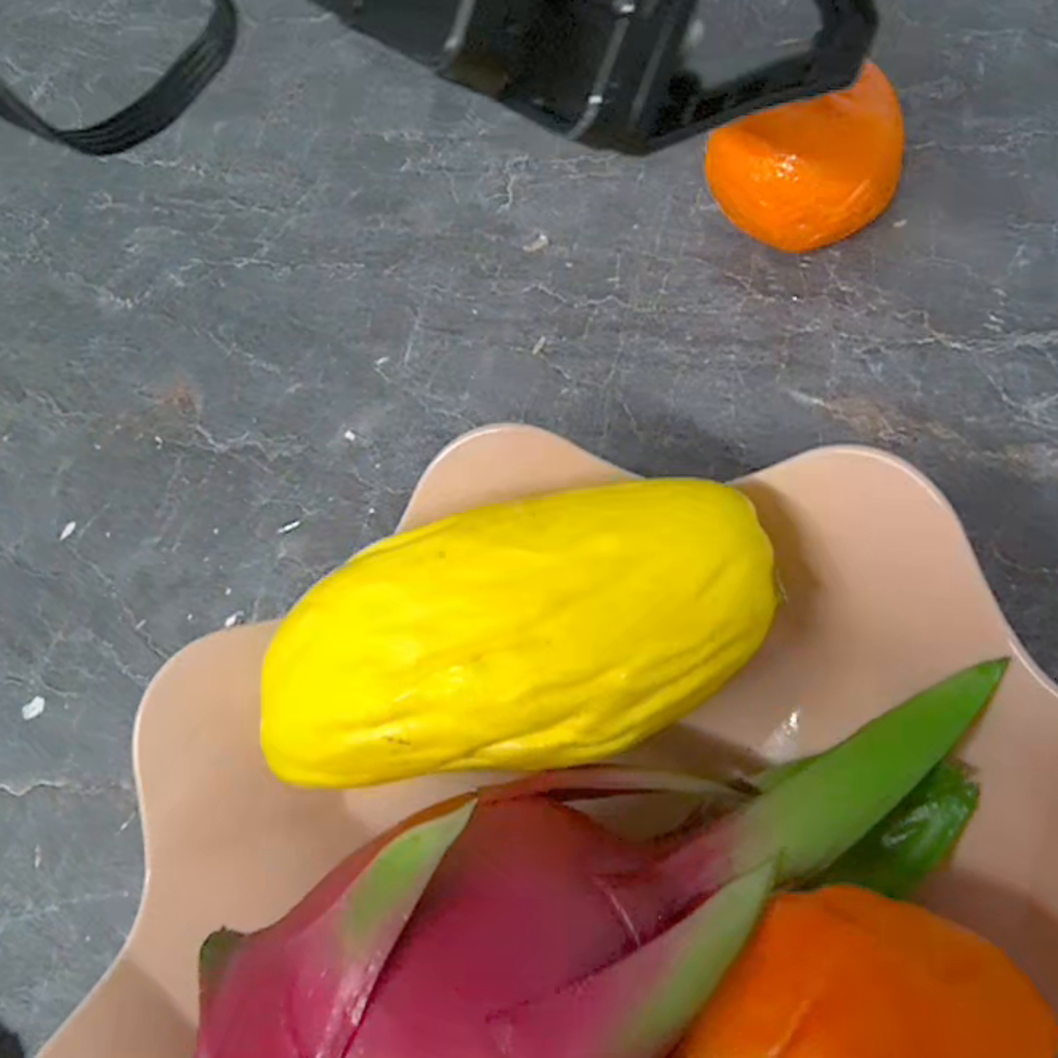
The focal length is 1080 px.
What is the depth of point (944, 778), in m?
0.237
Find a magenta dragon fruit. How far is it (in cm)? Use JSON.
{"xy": [456, 1010], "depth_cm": 19.2}
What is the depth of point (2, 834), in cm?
33.7
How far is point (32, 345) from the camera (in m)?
0.423
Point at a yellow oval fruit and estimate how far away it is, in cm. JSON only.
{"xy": [520, 635], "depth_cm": 22.9}
